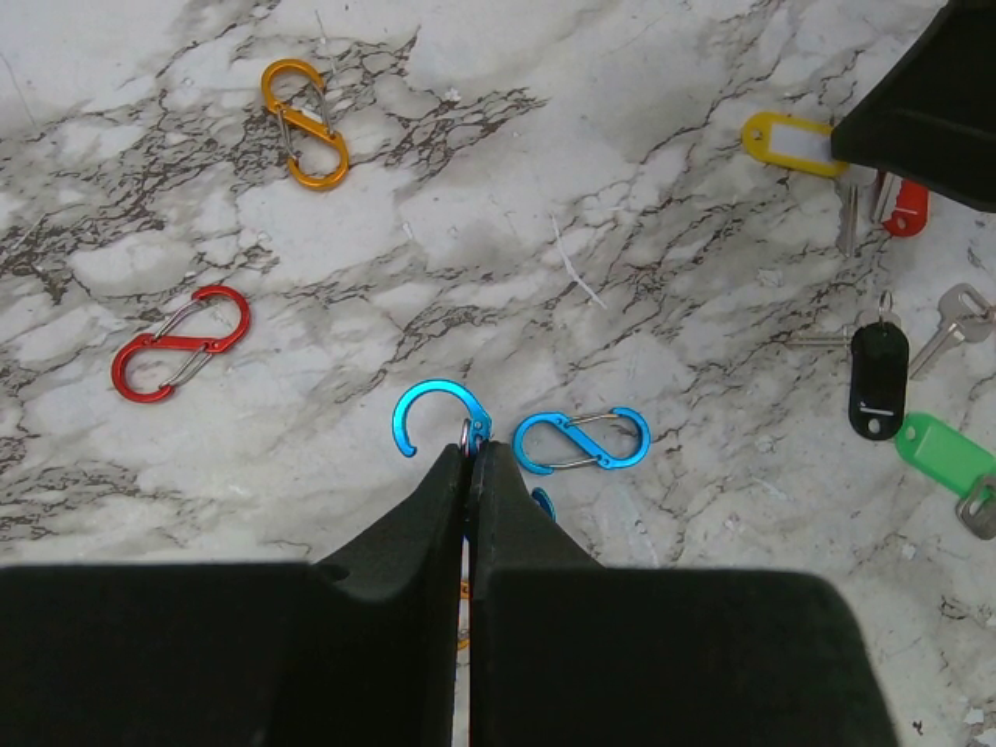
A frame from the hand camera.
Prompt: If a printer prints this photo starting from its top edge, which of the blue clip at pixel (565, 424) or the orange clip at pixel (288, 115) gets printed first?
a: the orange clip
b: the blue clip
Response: a: the orange clip

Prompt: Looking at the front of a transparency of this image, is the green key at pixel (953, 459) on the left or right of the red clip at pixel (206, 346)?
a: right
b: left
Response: a: right

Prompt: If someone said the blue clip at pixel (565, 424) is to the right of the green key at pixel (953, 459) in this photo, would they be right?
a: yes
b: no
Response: b: no

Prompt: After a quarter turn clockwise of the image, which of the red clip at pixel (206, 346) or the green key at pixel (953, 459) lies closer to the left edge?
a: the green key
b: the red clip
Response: a: the green key

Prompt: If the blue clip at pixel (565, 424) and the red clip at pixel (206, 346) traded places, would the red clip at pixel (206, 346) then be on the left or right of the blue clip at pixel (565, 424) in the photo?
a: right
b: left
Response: a: right

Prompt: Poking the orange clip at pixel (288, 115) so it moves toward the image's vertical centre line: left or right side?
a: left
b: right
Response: a: left

